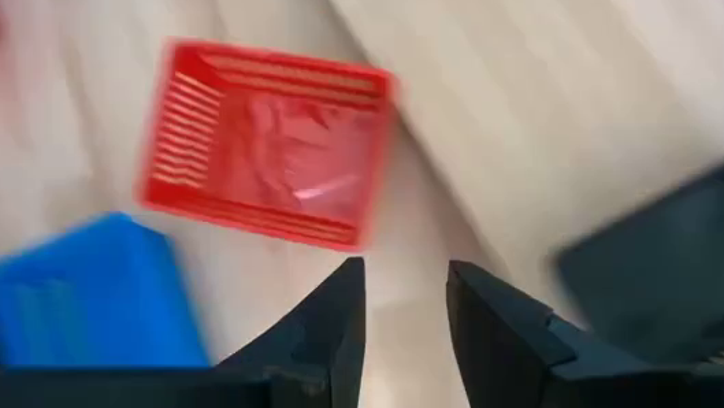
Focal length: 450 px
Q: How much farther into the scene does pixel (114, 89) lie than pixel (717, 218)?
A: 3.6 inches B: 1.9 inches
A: A: 3.6 inches
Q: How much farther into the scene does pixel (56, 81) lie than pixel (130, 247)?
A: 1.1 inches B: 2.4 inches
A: B: 2.4 inches
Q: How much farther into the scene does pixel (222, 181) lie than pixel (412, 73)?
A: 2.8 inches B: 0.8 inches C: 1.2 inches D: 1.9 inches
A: D: 1.9 inches
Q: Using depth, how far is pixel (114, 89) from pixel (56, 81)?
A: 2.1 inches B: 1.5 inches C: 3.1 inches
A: A: 2.1 inches
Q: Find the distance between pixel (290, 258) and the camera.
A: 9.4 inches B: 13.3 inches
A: B: 13.3 inches
